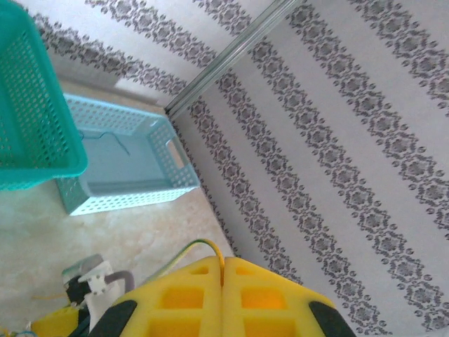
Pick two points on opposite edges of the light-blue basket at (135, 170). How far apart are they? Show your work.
Physical size ≈ 21.5 cm
Opposite edges: (116, 105), (131, 206)
Apparent size = √((131 - 116)² + (206 - 105)²) = 102 px
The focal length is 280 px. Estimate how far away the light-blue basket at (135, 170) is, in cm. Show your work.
Distance = focal length × physical size / apparent size = 280 × 21.5 / 102 = 59.0 cm
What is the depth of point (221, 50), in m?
0.821
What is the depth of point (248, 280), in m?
0.074
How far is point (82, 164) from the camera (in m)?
0.398
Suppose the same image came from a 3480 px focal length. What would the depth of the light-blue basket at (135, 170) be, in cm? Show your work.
Distance = focal length × physical size / apparent size = 3480 × 21.5 / 102 = 733.5 cm
